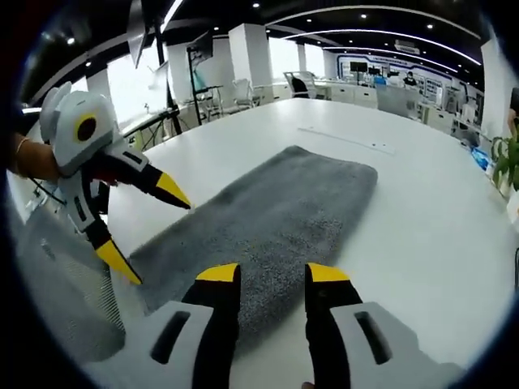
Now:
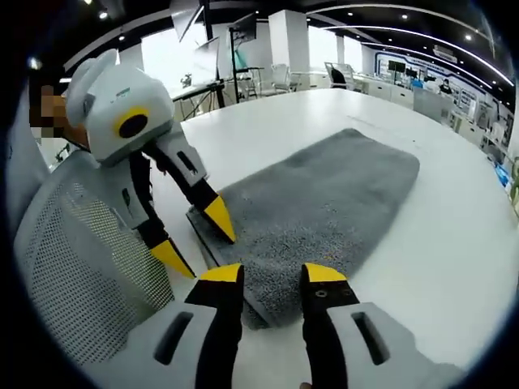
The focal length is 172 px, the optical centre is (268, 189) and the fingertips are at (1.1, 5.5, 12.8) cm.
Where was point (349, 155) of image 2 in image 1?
[293, 175]
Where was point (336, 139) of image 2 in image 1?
[278, 161]
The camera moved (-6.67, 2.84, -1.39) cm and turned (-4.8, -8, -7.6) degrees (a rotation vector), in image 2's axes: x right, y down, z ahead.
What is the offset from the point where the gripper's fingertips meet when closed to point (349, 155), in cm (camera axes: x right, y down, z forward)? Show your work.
Same point in image 1: (293, 175)
Lens distortion: too large to triangulate
Estimated depth ≈ 25.7 cm
Right of the camera ≈ 13.5 cm
Down from the camera ≈ -5.6 cm
Offset = (right, down, depth) − fingertips = (13.5, -5.6, 25.7) − (1.1, 5.5, 12.8) = (12.4, -11.1, 12.9) cm
Would the fingertips close on that exact spot? no
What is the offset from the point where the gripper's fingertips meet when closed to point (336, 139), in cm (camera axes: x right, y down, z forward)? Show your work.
Same point in image 1: (278, 161)
Lens distortion: too large to triangulate
Estimated depth ≈ 29.6 cm
Right of the camera ≈ 13.0 cm
Down from the camera ≈ -9.3 cm
Offset = (right, down, depth) − fingertips = (13.0, -9.3, 29.6) − (1.1, 5.5, 12.8) = (11.9, -14.8, 16.8) cm
Would the fingertips close on that exact spot? no
